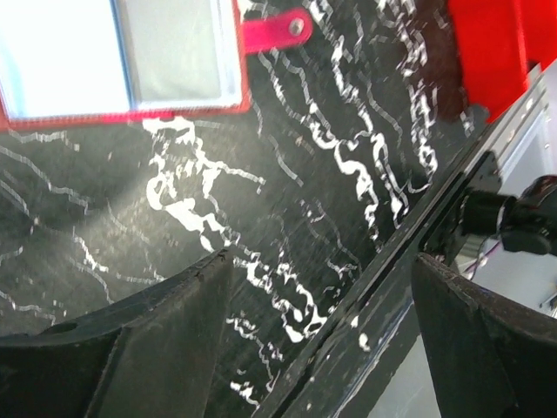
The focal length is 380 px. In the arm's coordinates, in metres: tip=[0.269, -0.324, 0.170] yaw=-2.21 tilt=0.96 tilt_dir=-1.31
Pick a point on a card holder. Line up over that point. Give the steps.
Card holder: at (104, 61)
Spot straight below the gripper: (176, 207)
Offset right in the picture ≈ -0.039 m
Offset up in the picture ≈ 0.092 m
Picture right, in the arm's axes = (cos(yaw), sin(yaw)) = (cos(-2.21), sin(-2.21)) = (-0.597, -0.803)
Picture up, in the arm's axes = (-sin(yaw), cos(yaw)) = (0.803, -0.597)
Move = offset right × picture right + offset up × picture up = -0.039 × (-0.597, -0.803) + 0.092 × (0.803, -0.597) = (0.097, -0.024) m
Target = tip + move = (0.269, -0.324) + (0.097, -0.024) = (0.366, -0.348) m
Length of the move = √(0.097² + (-0.024)²) = 0.100 m
Lined up already (within 0.02 m)? 0.100 ≥ 0.02, so no
